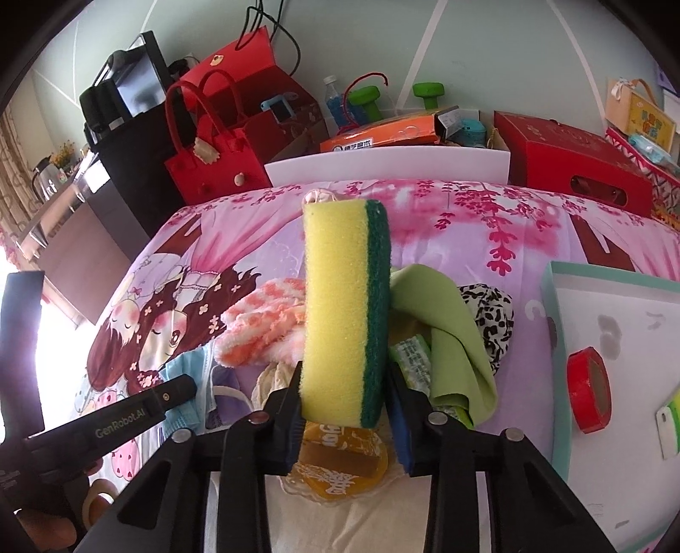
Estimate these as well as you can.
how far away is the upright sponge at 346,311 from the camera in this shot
about 9.1 centimetres
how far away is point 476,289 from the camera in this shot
about 15.2 centimetres
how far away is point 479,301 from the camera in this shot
about 14.5 centimetres
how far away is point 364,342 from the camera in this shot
about 9.1 centimetres
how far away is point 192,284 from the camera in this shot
about 28.9 centimetres
